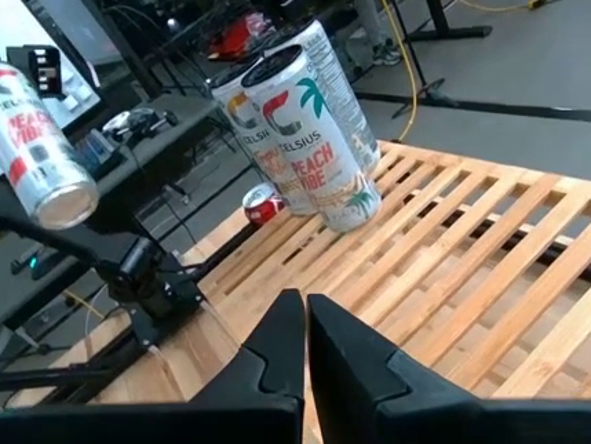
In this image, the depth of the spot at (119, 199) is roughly 1.0 meters.
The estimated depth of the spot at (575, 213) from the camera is 0.3 meters.
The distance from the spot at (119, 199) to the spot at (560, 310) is 1.0 meters.
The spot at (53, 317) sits 2.9 meters from the camera.
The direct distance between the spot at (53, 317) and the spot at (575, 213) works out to 3.2 meters.
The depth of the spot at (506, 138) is 2.1 meters.
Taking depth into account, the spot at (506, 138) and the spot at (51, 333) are 2.9 meters apart.
